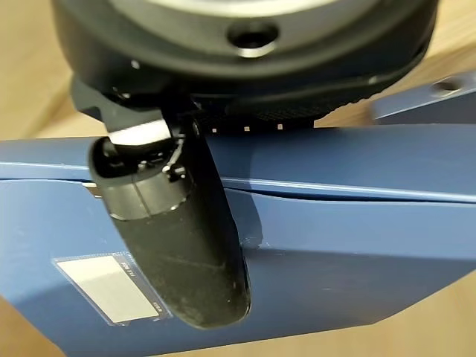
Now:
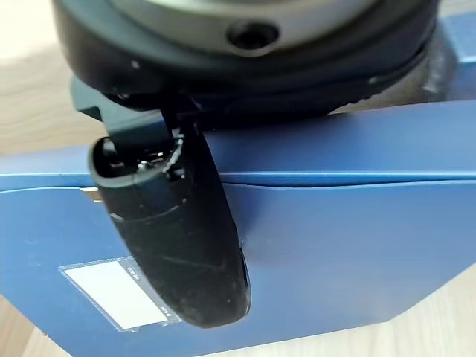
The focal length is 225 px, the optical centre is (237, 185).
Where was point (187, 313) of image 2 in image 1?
on the gripper
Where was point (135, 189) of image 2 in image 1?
on the gripper
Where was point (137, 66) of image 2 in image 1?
on the gripper
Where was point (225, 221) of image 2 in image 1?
on the gripper
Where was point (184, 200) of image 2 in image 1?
on the gripper
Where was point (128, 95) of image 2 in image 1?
on the gripper
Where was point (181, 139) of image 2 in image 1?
on the gripper
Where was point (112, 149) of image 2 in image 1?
on the gripper
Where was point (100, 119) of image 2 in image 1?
on the gripper
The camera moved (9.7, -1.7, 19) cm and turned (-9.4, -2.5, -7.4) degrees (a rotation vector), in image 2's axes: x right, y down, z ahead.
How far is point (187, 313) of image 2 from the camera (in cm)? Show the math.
In image 1: it moves with the camera, so can't triangulate
Depth by eye ~ 8.2 cm
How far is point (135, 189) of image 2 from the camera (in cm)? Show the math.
In image 1: it moves with the camera, so can't triangulate
Depth by eye ~ 5.1 cm
